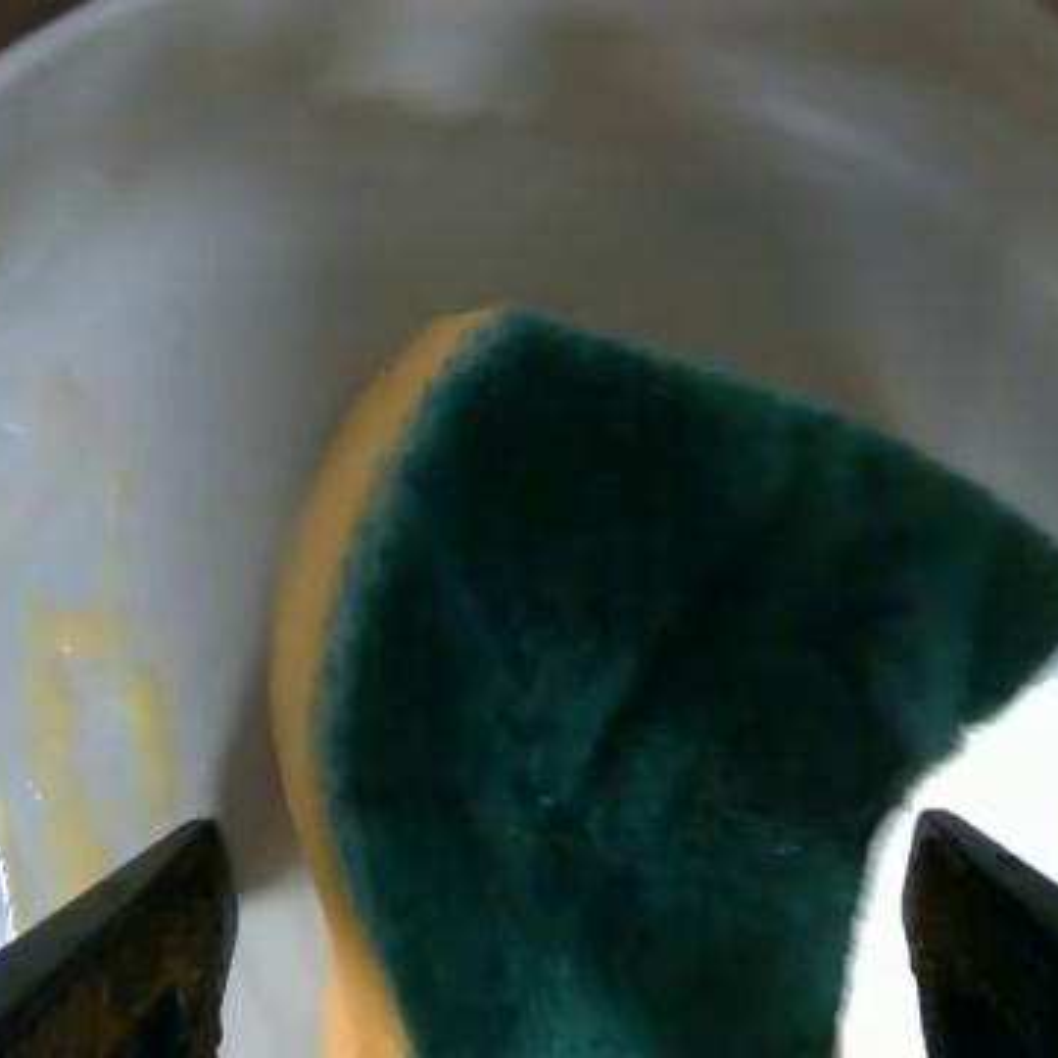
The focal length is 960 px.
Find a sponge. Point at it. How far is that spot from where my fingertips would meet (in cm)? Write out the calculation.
Where the fingertips would meet: pixel (565, 869), depth ≈ 9.5 cm
Sponge: pixel (662, 615), depth ≈ 7.2 cm
Forward = object depth - fingertip depth = 7.2 - 9.5 = -2.3 cm
Right of the fingertips ≈ 0.7 cm
Down from the fingertips ≈ -2.7 cm
Straight-line distance = sqrt(forward^2 + right^2 + down^2) = sqrt((-2.3)^2 + 0.7^2 + (-2.7)^2) = 3.6 cm
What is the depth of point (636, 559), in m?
0.070
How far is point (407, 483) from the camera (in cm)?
6.8
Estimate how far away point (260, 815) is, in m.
0.103
